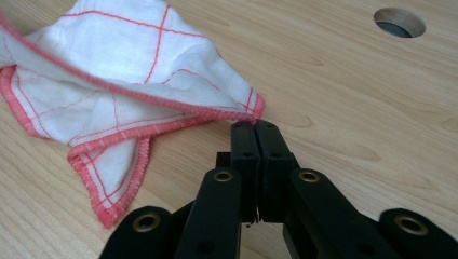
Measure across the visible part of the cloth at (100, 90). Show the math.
Real size ~ 12.6 cm
Edges: (44, 138), (184, 22)
Size in the image = sqrt((184 - 44)**2 + (138 - 22)**2) = 182 px
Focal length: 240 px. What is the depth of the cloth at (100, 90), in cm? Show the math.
Depth = focal length * real size / size in the image = 240 * 12.6 / 182 = 16.6 cm
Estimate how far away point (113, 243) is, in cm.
5.2
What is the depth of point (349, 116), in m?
0.179
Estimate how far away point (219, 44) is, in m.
0.219
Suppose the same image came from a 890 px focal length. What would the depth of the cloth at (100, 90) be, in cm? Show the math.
Depth = focal length * real size / size in the image = 890 * 12.6 / 182 = 61.6 cm
